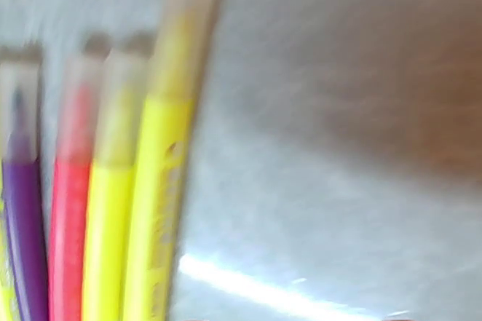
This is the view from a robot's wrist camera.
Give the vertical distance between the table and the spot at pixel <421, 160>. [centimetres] It's 0.0 cm up.
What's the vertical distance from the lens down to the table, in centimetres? The camera is at 14.3 cm.
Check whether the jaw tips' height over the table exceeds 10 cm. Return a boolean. False.
